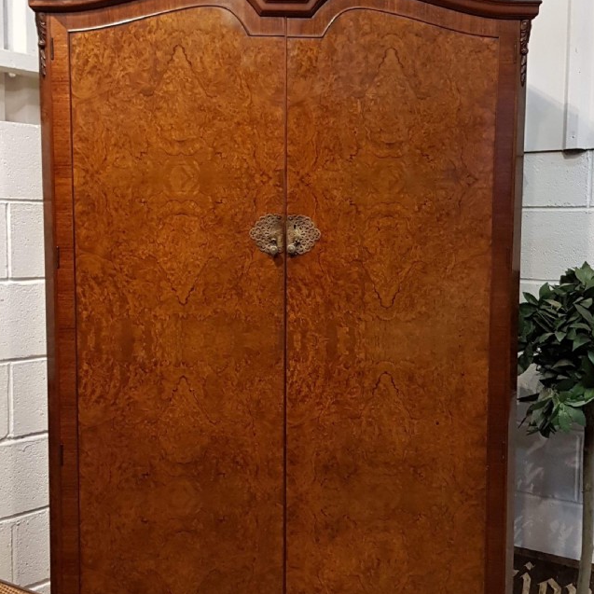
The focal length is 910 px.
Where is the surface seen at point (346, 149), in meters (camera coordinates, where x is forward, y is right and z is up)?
(2.14, 0.12, 0.34)

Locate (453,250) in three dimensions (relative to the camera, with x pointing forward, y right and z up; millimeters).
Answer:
(2176, 373, 111)

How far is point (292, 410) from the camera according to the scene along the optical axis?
2.19 m

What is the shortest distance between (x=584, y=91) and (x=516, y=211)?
617 millimetres

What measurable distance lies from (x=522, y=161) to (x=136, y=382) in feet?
3.55

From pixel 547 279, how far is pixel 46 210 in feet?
4.78

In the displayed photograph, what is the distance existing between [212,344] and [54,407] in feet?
1.35

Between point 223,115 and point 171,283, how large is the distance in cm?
41

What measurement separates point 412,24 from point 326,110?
279 millimetres

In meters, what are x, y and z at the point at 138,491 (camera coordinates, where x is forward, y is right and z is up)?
(2.19, -0.39, -0.48)

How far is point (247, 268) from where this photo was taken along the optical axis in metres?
2.16

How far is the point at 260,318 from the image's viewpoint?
217 centimetres

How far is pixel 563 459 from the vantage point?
271cm

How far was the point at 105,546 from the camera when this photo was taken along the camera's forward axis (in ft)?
7.22

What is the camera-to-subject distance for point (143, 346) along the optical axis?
7.10 feet

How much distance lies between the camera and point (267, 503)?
2205 mm

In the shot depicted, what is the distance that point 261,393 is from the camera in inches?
86.0

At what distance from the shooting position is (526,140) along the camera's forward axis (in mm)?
2699
